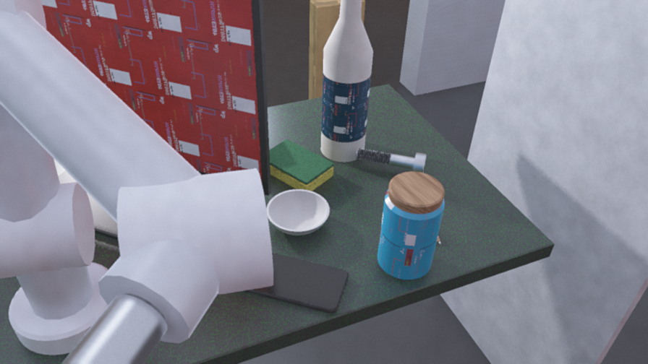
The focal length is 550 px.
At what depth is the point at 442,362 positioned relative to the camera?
1530mm

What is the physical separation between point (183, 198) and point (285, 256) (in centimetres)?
38.0

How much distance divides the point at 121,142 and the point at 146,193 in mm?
50

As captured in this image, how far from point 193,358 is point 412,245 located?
29.3 cm

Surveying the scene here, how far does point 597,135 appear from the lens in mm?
1007

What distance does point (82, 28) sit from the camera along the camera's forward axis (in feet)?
2.183

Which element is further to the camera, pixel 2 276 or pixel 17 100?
pixel 2 276

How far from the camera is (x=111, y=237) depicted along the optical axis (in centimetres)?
76.8

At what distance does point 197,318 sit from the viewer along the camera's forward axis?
365mm

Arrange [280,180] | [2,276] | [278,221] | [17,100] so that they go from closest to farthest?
[17,100]
[2,276]
[278,221]
[280,180]

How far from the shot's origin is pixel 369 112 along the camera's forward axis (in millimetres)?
1053

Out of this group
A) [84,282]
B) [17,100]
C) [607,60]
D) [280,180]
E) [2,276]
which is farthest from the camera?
[607,60]

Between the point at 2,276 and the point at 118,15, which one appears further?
the point at 118,15

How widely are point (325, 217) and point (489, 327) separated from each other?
0.919 m

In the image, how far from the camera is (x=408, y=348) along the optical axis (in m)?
1.562

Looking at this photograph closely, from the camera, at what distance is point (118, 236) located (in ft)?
1.172

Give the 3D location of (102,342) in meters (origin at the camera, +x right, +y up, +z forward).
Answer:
(-0.131, -0.095, 0.323)

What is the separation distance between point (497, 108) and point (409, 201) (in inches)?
27.59

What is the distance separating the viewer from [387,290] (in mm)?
711

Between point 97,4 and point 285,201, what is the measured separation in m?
0.364

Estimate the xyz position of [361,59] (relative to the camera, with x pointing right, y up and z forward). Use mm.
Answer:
(55, 183, 813)

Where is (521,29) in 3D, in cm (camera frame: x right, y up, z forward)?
(40.6, 31.4, 112.6)
